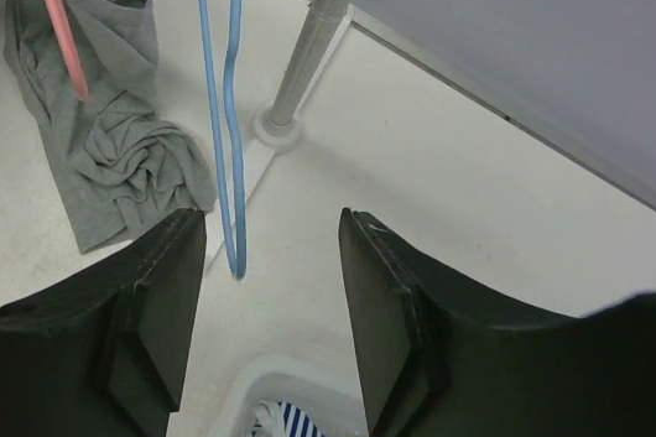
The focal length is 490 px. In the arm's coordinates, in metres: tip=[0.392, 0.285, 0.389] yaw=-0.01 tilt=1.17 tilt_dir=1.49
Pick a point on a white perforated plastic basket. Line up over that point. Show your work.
White perforated plastic basket: pixel (329, 400)
Where the gripper would land: (203, 271)
Offset right in the picture ~ 0.110 m
Offset up in the picture ~ -0.112 m
Picture right, in the arm's axes = (cos(yaw), sin(yaw)) = (cos(-0.01), sin(-0.01)) = (1.000, -0.010)
Picture up, in the arm's axes = (-sin(yaw), cos(yaw)) = (0.010, 1.000)
Move = offset right * picture right + offset up * picture up = 0.110 * (1.000, -0.010) + (-0.112) * (0.010, 1.000) = (0.109, -0.113) m
New position = tip + move = (0.392, 0.285) + (0.109, -0.113) = (0.501, 0.172) m
Distance to move = sqrt(0.109**2 + (-0.113)**2) = 0.157 m
Lined up before moving (within 0.02 m)? 0.157 >= 0.02, so no
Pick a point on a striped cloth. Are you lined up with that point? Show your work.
Striped cloth: pixel (282, 425)
Where the gripper would land: (203, 271)
Offset right in the picture ~ 0.074 m
Offset up in the picture ~ -0.136 m
Picture right, in the arm's axes = (cos(yaw), sin(yaw)) = (cos(-0.01), sin(-0.01)) = (1.000, -0.010)
Picture up, in the arm's axes = (-sin(yaw), cos(yaw)) = (0.010, 1.000)
Move = offset right * picture right + offset up * picture up = 0.074 * (1.000, -0.010) + (-0.136) * (0.010, 1.000) = (0.073, -0.137) m
New position = tip + move = (0.392, 0.285) + (0.073, -0.137) = (0.465, 0.148) m
Distance to move = sqrt(0.073**2 + (-0.137)**2) = 0.155 m
Lined up (within 0.02 m)? 0.155 >= 0.02, so no
